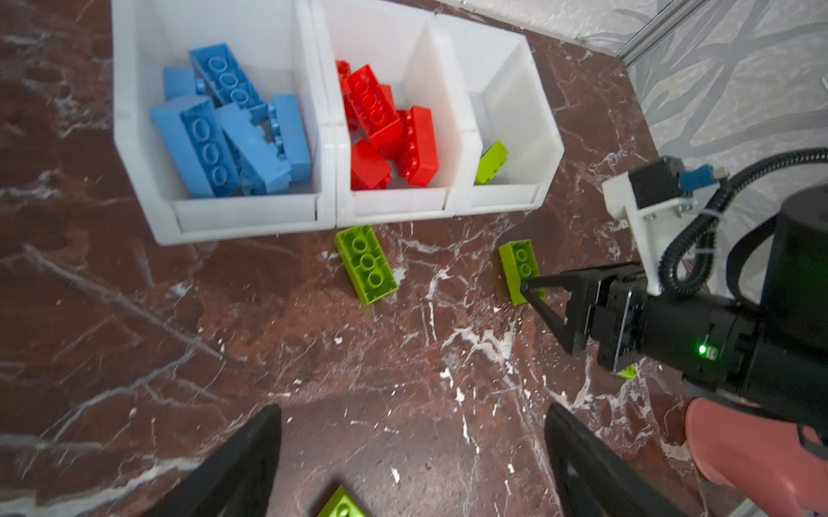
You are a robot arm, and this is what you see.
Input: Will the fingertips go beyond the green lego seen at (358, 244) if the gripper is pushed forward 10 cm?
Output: No
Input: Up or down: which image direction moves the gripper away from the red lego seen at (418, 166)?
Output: Down
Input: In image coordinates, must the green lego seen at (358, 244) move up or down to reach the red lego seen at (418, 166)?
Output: Up
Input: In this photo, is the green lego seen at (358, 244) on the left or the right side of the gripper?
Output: Left
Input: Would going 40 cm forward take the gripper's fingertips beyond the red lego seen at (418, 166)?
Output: Yes
